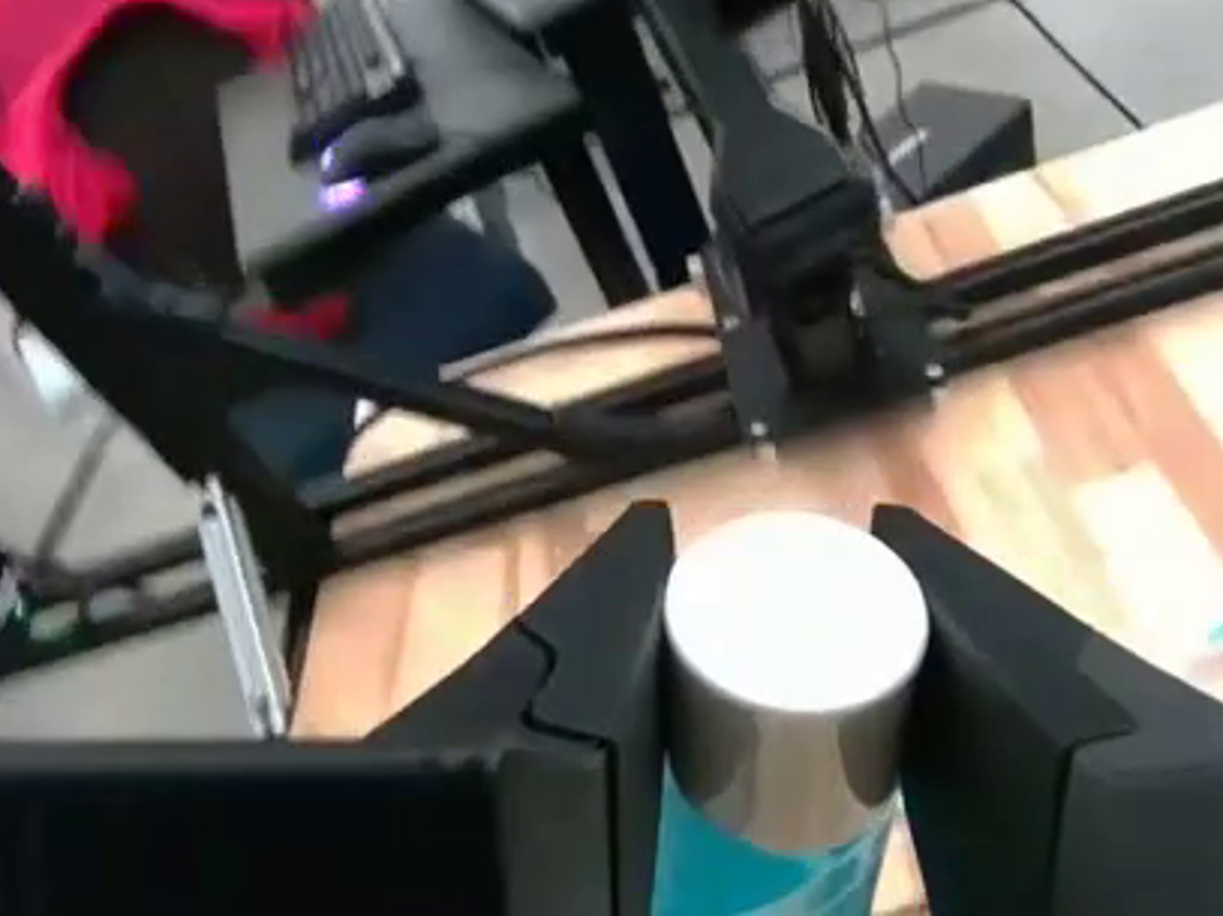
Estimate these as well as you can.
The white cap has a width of 0.019 meters.
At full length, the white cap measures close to 0.029 meters.
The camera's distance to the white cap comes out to 0.082 meters.
